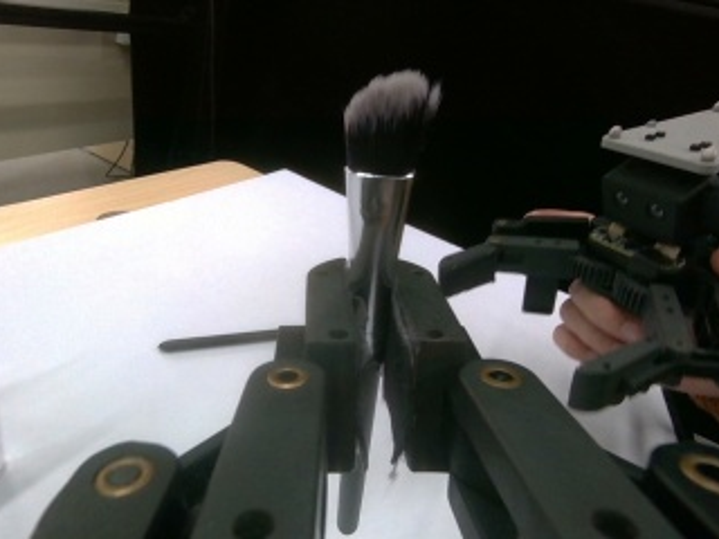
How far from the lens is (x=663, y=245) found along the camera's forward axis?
25.3 cm

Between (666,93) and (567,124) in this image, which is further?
(567,124)

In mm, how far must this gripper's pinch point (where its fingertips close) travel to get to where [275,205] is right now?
466

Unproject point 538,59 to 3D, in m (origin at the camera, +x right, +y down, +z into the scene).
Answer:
(0.313, -0.371, 0.886)

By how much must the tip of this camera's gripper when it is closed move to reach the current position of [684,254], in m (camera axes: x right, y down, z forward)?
(0.158, -0.015, 0.138)

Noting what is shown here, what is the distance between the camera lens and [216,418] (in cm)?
28.4

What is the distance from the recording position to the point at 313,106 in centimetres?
121.4

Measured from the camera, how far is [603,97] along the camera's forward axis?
2.788 feet

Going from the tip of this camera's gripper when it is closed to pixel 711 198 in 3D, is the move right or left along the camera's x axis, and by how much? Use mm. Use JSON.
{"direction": "right", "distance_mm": 161}

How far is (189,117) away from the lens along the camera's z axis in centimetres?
139.9

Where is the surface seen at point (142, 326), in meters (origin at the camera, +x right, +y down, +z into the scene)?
(-0.154, 0.041, 0.332)

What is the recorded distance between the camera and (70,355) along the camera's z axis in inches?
11.51

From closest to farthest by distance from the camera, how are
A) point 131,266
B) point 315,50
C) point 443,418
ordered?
point 443,418
point 131,266
point 315,50

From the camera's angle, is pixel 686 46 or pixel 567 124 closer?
pixel 686 46

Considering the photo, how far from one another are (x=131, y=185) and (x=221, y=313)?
0.939ft

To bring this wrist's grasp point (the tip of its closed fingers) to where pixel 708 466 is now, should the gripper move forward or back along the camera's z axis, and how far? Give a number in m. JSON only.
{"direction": "back", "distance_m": 0.056}

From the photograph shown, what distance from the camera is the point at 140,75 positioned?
1232 millimetres

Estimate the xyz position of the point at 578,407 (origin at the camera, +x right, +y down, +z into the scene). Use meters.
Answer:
(0.087, 0.056, 0.202)

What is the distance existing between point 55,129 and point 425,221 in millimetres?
1250

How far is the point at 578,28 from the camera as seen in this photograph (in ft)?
2.748

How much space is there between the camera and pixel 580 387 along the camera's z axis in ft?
0.654

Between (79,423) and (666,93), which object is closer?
(79,423)

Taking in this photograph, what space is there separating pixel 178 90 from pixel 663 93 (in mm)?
1139

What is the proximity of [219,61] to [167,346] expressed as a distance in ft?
4.122

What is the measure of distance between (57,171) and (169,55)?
2.650 ft

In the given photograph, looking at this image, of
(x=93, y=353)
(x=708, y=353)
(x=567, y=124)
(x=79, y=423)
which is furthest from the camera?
(x=567, y=124)

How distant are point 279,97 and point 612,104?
781 mm
